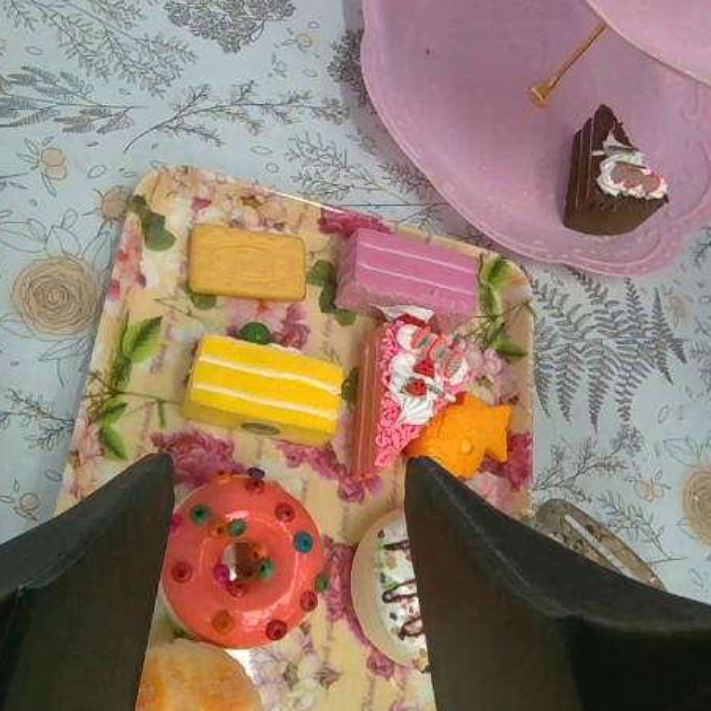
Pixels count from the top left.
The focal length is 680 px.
Someone facing the camera is told to glance toward the sugared bun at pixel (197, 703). With 12 o'clock straight ahead, should they glance nearer 9 o'clock or 3 o'clock?
Options: 9 o'clock | 3 o'clock
=> 3 o'clock
Facing the camera, which way do I nudge the orange fish so it gets nearer the sugared bun, my left or right?
Options: right | left
=> right
Someone faces the lens and wants the orange fish. Starting from the red doughnut, which way should they reach, their left or right?
Options: left | right
=> left
